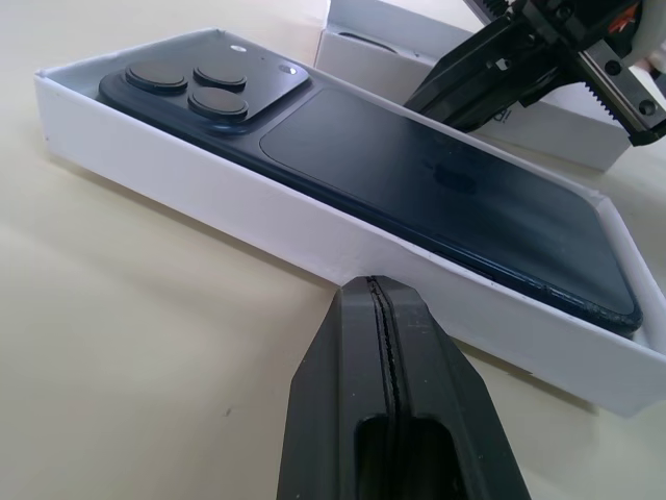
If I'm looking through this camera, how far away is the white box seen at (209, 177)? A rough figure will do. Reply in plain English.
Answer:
From the viewpoint of this photo, the white box seen at (209, 177) is 0.10 meters away.
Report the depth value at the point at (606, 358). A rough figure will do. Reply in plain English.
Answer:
The depth at the point at (606, 358) is 0.09 meters.
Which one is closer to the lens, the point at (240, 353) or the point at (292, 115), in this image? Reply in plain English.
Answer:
Of the point at (240, 353) and the point at (292, 115), the one in front from the camera's view is the point at (240, 353).
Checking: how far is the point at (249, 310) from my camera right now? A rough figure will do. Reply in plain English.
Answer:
From where the picture was taken, the point at (249, 310) is about 0.10 meters away.
